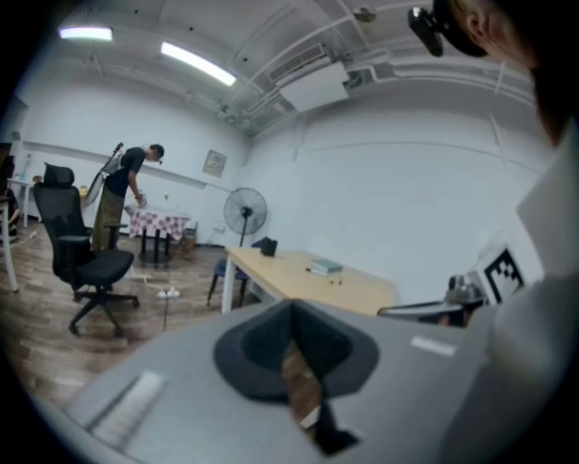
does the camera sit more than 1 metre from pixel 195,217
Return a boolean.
true

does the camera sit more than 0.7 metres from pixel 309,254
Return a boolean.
true

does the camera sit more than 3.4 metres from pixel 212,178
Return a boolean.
false

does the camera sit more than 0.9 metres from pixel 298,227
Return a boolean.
true

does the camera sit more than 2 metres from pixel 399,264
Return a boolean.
false

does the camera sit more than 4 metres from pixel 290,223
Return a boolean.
false

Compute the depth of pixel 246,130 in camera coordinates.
About 2.8 metres.

